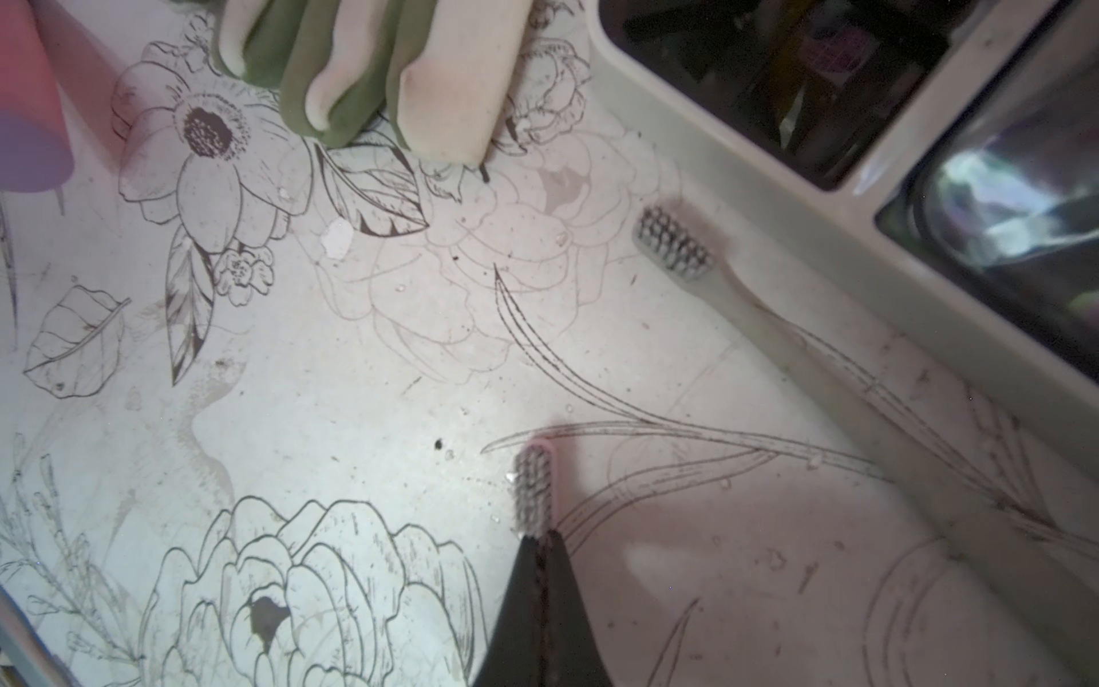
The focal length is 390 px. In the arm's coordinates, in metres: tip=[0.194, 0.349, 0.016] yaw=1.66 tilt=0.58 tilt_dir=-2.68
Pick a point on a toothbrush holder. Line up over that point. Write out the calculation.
Toothbrush holder: at (862, 249)
Spot straight below the gripper: (549, 542)
Gap right in the image ≈ 0.067 m
Gap up in the image ≈ 0.066 m
Image right, in the arm's axes = (cos(yaw), sin(yaw)) = (cos(1.66), sin(1.66)) = (-0.089, 0.996)
Image up, in the arm's axes = (-sin(yaw), cos(yaw)) = (-0.996, -0.089)
Move = gap right * image right + gap up * image up = 0.067 * (-0.089, 0.996) + 0.066 * (-0.996, -0.089) = (-0.072, 0.061) m
New position = tip + move = (0.194, 0.349) + (-0.072, 0.061) = (0.122, 0.410) m
Length of the move = sqrt((-0.072)^2 + 0.061^2) = 0.094 m
Lined up to begin with (within 0.02 m)? 0.094 >= 0.02, so no
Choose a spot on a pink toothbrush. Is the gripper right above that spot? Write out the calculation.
Pink toothbrush: at (533, 487)
Spot straight below the gripper: (549, 542)
Gap right in the image ≈ -0.004 m
Gap up in the image ≈ 0.014 m
Image right, in the arm's axes = (cos(yaw), sin(yaw)) = (cos(1.66), sin(1.66)) = (-0.089, 0.996)
Image up, in the arm's axes = (-sin(yaw), cos(yaw)) = (-0.996, -0.089)
Move = gap right * image right + gap up * image up = -0.004 * (-0.089, 0.996) + 0.014 * (-0.996, -0.089) = (-0.014, -0.005) m
New position = tip + move = (0.194, 0.349) + (-0.014, -0.005) = (0.180, 0.344) m
Length of the move = sqrt((-0.014)^2 + (-0.005)^2) = 0.015 m
Lined up (within 0.02 m)? 0.015 < 0.02, so yes
